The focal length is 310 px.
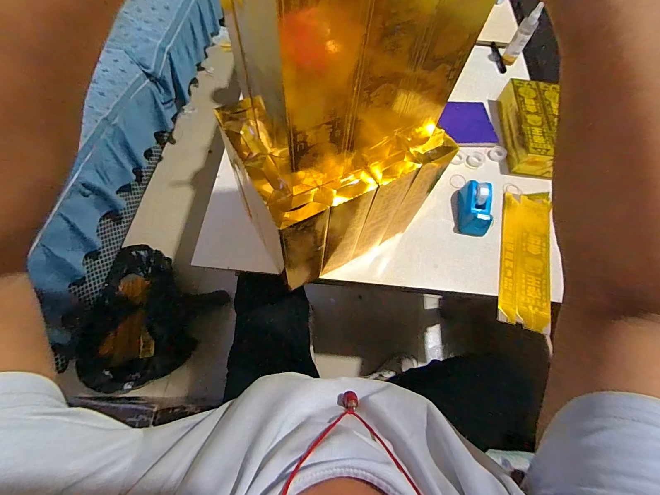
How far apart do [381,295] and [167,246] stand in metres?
0.858

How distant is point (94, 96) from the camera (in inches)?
33.22

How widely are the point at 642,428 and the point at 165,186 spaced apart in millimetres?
1454

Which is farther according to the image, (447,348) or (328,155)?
(447,348)

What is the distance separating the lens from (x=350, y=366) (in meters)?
1.025

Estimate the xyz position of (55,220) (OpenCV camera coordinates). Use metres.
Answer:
(-0.681, -0.067, 0.759)

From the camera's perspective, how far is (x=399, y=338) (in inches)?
42.28

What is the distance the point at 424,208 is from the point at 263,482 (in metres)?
0.602

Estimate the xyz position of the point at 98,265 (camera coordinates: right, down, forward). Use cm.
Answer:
(-71.9, 5.5, 95.2)

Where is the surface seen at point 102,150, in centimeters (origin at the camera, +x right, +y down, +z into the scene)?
(-65.5, -27.8, 88.1)

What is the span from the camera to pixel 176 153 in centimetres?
132.3

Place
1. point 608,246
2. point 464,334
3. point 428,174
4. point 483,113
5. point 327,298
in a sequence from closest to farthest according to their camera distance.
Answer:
point 608,246
point 428,174
point 483,113
point 464,334
point 327,298

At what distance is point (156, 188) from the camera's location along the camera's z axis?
127.5 cm

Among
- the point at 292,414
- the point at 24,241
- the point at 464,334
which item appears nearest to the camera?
the point at 24,241

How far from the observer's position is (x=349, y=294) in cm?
110.6

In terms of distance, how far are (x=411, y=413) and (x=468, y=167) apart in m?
0.623

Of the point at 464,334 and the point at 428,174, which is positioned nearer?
the point at 428,174

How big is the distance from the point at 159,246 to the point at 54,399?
1158mm

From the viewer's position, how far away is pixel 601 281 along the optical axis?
22.7 cm

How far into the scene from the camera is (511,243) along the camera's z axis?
65.4 cm

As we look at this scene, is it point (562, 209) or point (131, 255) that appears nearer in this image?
point (562, 209)

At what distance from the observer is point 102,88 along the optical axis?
871 mm

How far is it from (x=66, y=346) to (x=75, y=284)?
0.178m
